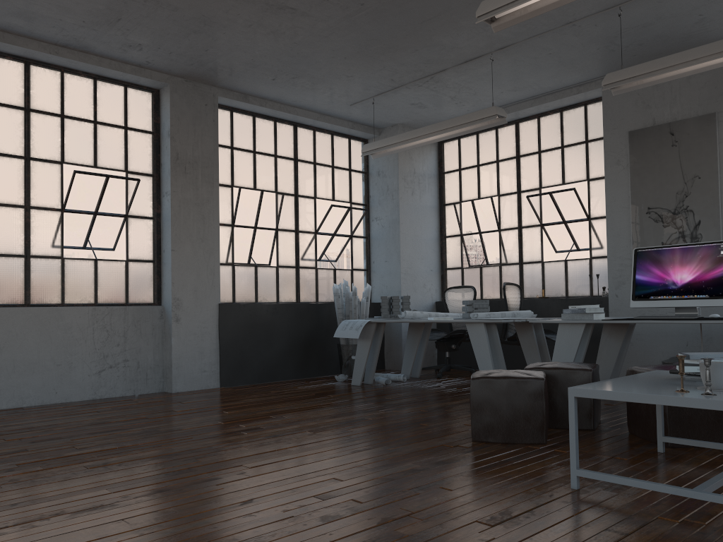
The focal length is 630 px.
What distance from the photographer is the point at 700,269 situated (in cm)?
455

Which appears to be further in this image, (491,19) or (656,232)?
(656,232)

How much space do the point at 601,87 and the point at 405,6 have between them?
2.83 meters

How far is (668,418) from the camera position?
3.49 metres

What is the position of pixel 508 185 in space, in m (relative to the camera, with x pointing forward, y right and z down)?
(8.02, 1.88, -1.31)

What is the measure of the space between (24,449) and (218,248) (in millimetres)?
3339

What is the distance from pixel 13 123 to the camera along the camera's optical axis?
18.6ft

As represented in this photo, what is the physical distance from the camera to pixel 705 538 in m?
2.15

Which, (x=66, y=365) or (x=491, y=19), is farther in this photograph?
(x=66, y=365)

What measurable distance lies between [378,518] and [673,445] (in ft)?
6.54

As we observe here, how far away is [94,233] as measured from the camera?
20.6 ft

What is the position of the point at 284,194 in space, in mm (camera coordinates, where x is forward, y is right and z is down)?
(7697, -942, -1157)

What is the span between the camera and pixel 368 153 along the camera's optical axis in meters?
7.13

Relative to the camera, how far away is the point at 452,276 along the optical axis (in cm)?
867

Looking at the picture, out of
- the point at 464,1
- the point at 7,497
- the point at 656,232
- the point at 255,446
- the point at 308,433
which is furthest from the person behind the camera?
the point at 656,232

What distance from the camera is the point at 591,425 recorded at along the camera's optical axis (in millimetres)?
4023

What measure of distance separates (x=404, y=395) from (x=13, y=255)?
12.3 ft

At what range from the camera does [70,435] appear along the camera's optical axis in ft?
13.8

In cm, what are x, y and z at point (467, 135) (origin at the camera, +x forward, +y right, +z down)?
(848, 143, -207)

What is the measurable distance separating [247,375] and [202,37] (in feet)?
11.4

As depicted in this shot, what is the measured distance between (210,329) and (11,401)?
1.95m

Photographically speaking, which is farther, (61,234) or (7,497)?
(61,234)

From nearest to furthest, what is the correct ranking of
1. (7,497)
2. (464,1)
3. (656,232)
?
(7,497)
(464,1)
(656,232)
